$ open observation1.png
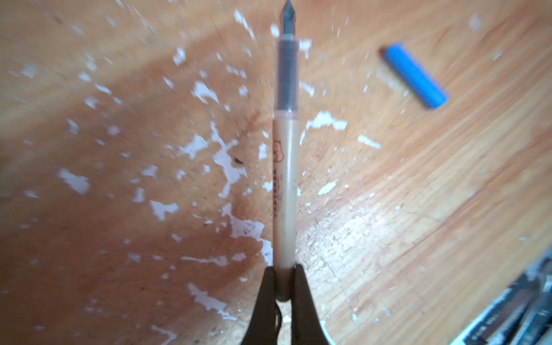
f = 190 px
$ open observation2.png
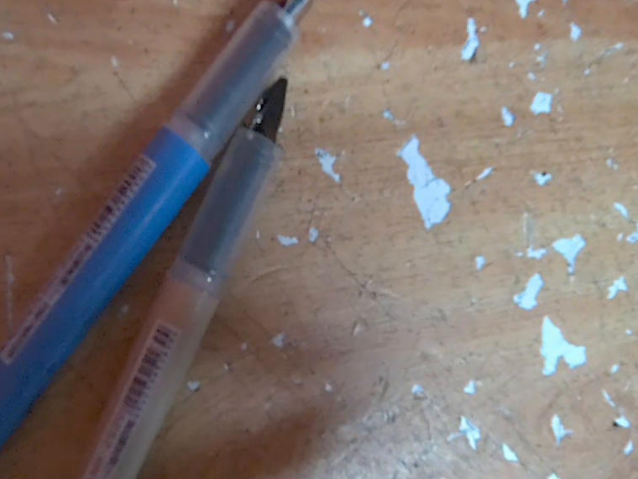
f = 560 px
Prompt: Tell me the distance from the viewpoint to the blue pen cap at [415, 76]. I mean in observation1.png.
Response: 14.9 cm.

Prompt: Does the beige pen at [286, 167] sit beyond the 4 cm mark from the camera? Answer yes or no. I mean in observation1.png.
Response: Yes.

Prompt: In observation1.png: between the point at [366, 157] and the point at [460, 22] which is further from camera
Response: The point at [460, 22].

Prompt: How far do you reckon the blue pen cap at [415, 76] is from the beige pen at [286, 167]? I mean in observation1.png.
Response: 14.1 cm.

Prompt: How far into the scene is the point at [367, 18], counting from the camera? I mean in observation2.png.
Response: 12.9 cm.

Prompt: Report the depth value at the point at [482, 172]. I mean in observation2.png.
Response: 14.1 cm.

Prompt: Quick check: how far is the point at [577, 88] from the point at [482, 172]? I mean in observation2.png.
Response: 3.4 cm.

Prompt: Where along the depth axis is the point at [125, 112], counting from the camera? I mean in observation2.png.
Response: 11.1 cm.

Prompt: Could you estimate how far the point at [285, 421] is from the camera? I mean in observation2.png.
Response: 12.5 cm.

